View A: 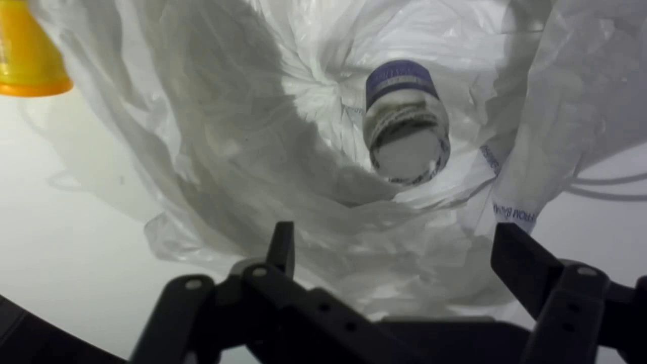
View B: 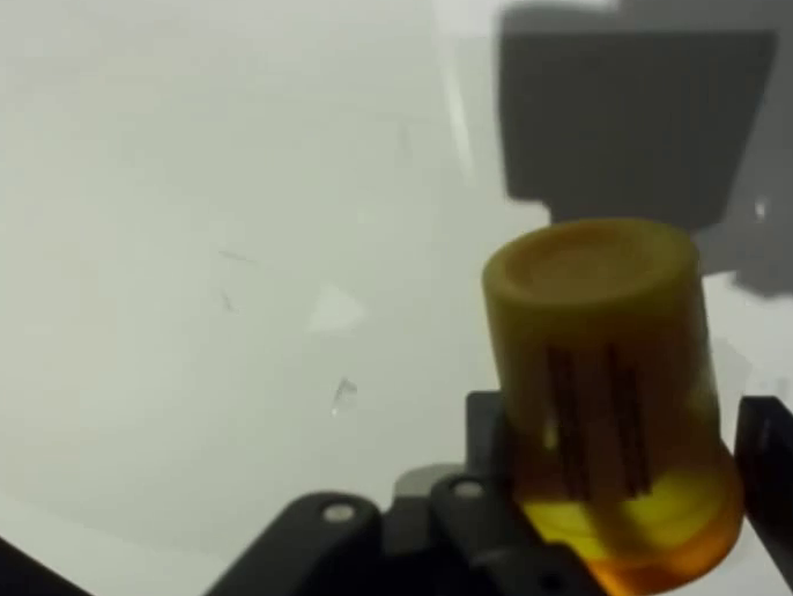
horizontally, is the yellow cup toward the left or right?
right
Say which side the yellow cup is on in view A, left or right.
left
